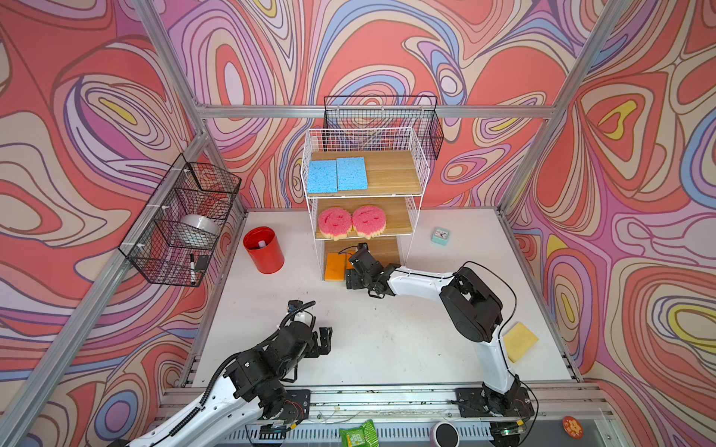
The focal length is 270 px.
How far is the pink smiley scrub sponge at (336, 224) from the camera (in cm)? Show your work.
Edge pixels: (319, 224), (352, 224)
Real size: about 9.7 cm
Size in the image = 352 - 319 = 33 px
Distance = focal length * real size / size in the image = 270 * 9.7 / 33 = 79.4 cm
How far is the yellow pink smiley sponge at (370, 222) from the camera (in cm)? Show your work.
Edge pixels: (352, 222), (387, 222)
Real size: about 10.3 cm
Size in the image = 387 - 352 = 35 px
Distance = focal length * real size / size in the image = 270 * 10.3 / 35 = 79.5 cm
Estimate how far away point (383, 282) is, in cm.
71.0
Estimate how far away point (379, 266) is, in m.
0.781
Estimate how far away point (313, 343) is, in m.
0.594
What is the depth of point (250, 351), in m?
0.563
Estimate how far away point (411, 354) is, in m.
0.839
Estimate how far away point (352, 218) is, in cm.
81.4
